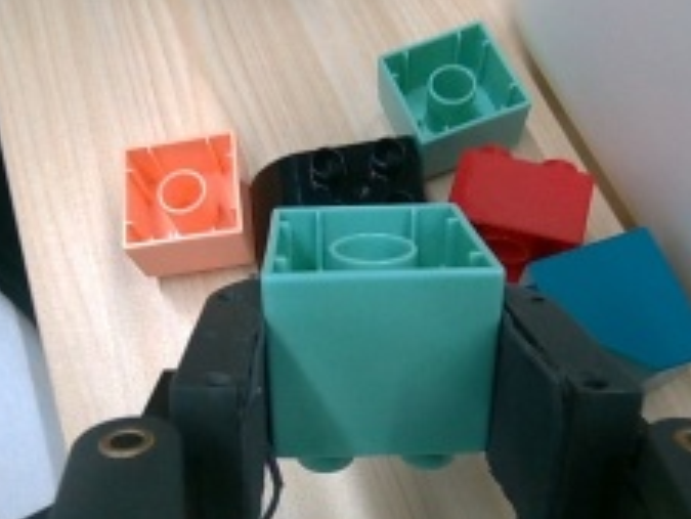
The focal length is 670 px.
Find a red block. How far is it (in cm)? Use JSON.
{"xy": [520, 198], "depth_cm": 15.5}
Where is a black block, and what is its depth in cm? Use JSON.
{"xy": [342, 176], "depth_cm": 17.5}
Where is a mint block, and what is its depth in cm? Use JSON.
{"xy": [452, 93], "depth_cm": 18.9}
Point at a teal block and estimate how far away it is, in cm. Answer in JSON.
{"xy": [382, 327], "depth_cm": 9.0}
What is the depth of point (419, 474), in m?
0.165
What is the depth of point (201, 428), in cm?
7.3
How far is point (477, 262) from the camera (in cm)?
9.4
